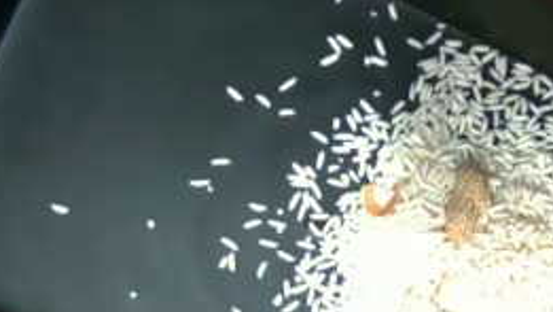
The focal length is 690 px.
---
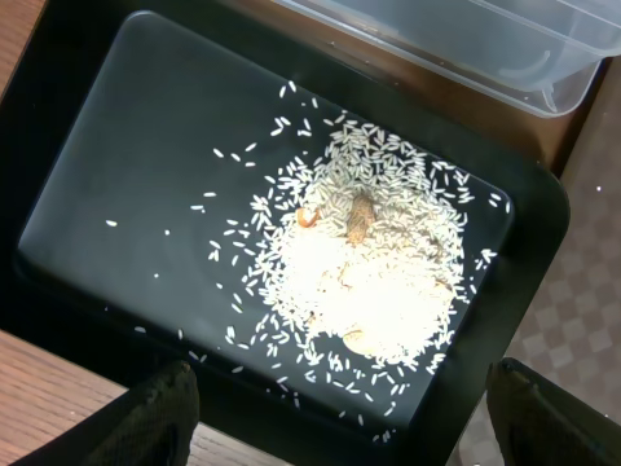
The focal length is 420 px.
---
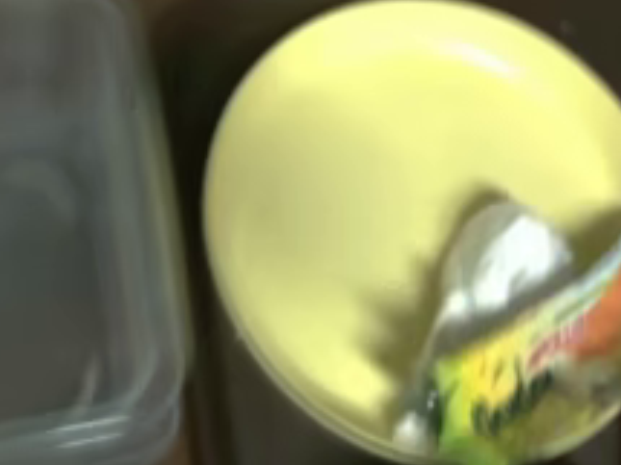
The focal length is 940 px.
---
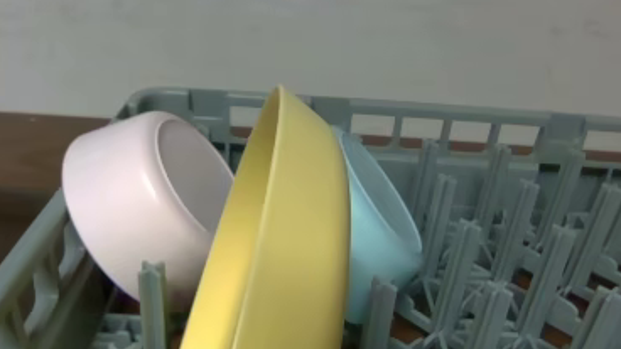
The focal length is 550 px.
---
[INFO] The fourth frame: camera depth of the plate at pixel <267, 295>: 8.9 centimetres
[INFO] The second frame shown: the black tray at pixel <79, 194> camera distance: 24.5 centimetres
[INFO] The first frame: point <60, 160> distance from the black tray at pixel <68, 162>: 0.3 centimetres
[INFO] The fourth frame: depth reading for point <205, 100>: 41.2 centimetres
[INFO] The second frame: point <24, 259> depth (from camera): 24.8 centimetres
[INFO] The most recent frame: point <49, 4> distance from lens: 55.0 centimetres
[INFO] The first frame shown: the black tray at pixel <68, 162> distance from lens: 25.9 centimetres
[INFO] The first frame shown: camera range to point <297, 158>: 24.3 centimetres
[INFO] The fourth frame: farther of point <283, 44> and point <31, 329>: Point <283, 44>
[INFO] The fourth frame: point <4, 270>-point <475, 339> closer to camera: Point <4, 270>
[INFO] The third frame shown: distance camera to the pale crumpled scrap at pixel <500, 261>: 33.9 centimetres
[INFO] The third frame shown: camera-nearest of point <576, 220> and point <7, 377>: Point <7, 377>
